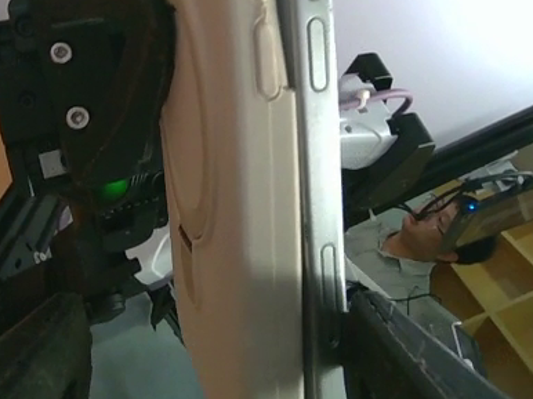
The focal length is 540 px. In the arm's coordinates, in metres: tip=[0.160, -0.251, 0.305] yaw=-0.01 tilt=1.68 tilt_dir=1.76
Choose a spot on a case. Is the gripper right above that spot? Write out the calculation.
Case: pixel (221, 138)
Where the gripper would land: (217, 324)
Error right in the picture ≈ -0.030 m
Error up in the picture ≈ 0.000 m
Picture right, in the arm's axes = (cos(yaw), sin(yaw)) = (cos(-0.01), sin(-0.01)) = (1.000, -0.010)
Picture up, in the arm's axes = (-sin(yaw), cos(yaw)) = (0.010, 1.000)
Move = error right × picture right + error up × picture up = -0.030 × (1.000, -0.010) + 0.000 × (0.010, 1.000) = (-0.030, 0.000) m
Goal = tip + move = (0.160, -0.251) + (-0.030, 0.000) = (0.130, -0.251) m
Length of the move = √((-0.030)² + 0.000²) = 0.030 m
Lined up (within 0.02 m)? 0.030 ≥ 0.02, so no
